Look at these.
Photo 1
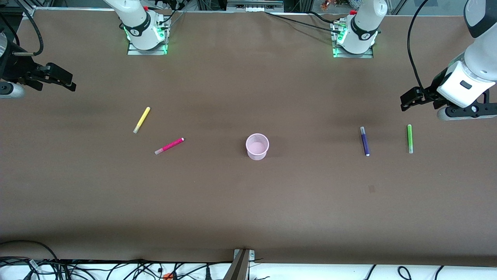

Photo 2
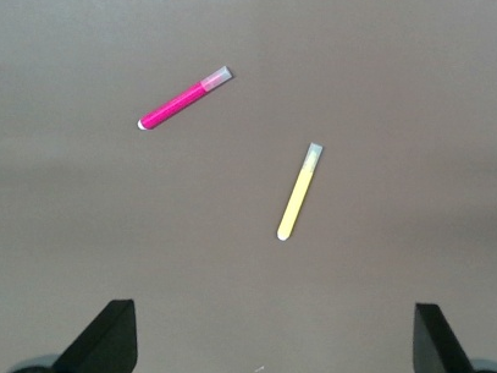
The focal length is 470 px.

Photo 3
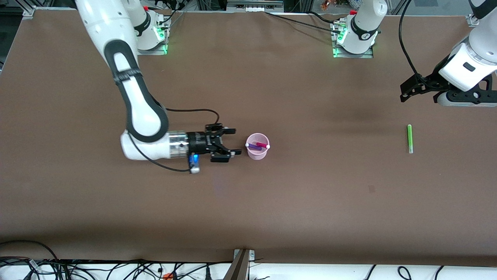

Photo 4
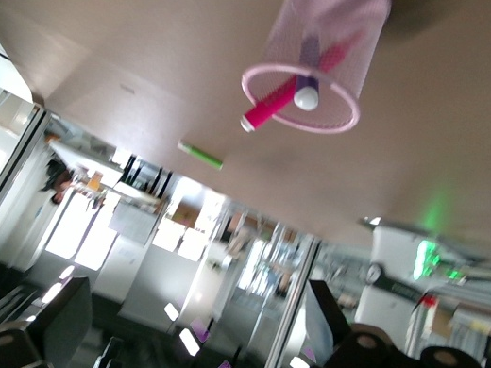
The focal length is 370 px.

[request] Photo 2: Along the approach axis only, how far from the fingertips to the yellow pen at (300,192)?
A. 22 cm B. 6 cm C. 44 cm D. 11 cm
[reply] C
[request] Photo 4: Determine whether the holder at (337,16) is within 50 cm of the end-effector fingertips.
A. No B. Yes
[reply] B
